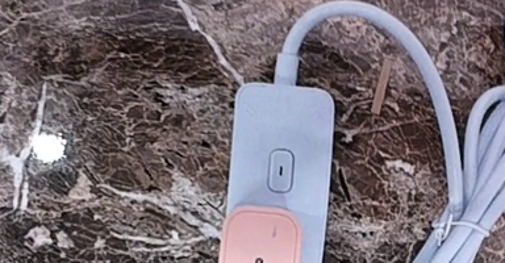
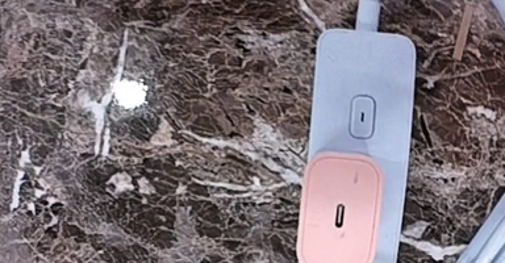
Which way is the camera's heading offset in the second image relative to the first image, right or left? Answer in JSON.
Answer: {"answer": "left"}
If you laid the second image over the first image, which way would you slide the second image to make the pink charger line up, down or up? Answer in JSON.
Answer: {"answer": "down"}
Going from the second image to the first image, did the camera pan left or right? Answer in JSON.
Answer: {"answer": "right"}
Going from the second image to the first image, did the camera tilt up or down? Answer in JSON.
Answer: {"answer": "up"}
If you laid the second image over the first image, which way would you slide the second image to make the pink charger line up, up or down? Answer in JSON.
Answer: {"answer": "down"}
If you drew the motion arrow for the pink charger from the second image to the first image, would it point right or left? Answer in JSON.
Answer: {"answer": "left"}
